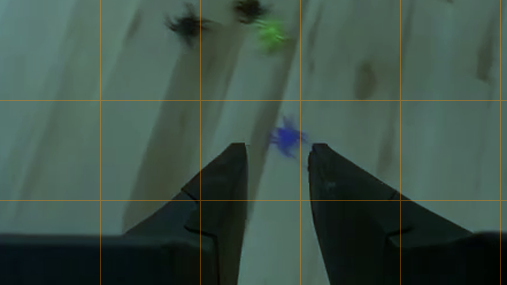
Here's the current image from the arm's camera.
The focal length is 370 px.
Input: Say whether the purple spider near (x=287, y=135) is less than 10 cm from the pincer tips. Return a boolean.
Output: false
